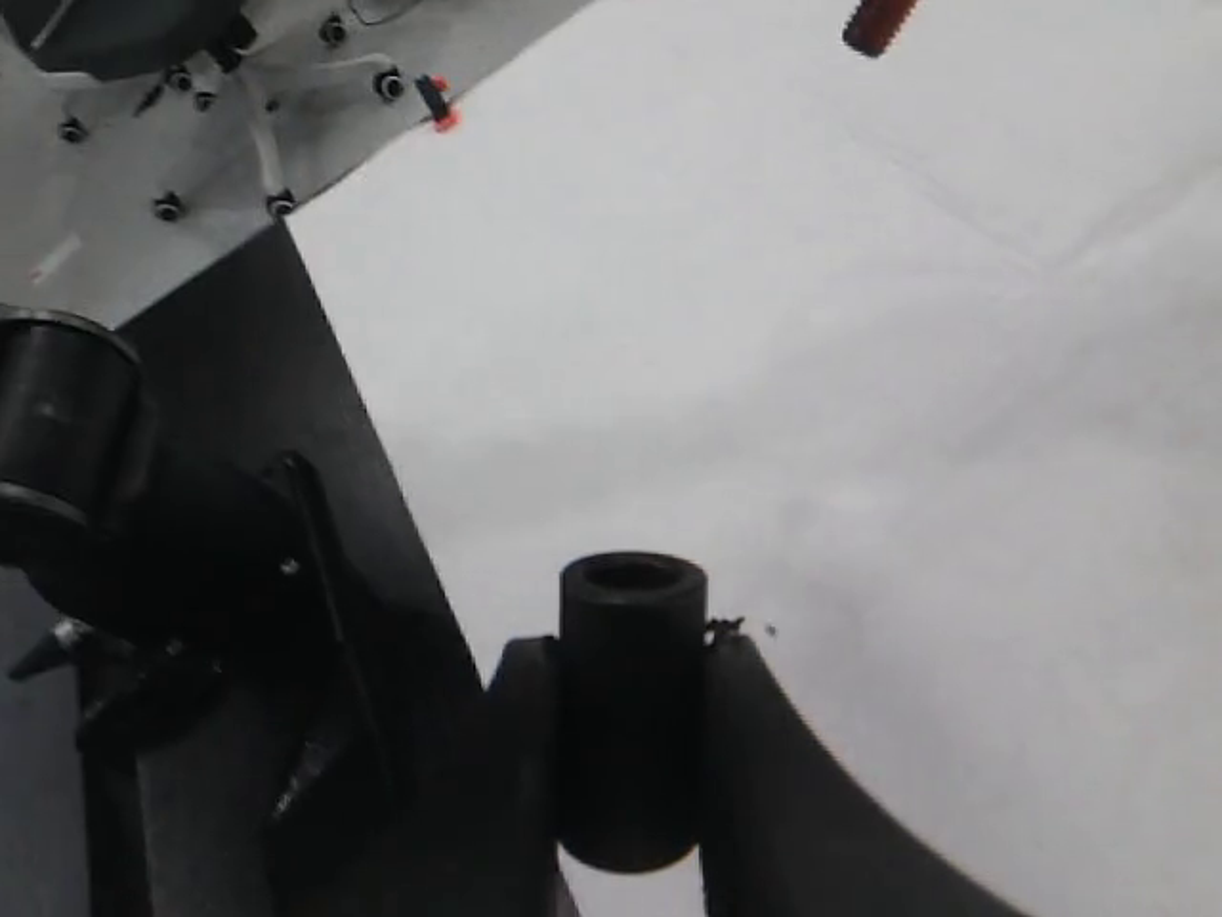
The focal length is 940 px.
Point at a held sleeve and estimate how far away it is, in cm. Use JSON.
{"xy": [631, 709], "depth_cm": 10.4}
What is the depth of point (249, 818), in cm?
42.2
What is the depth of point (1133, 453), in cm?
36.2
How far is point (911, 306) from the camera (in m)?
0.435
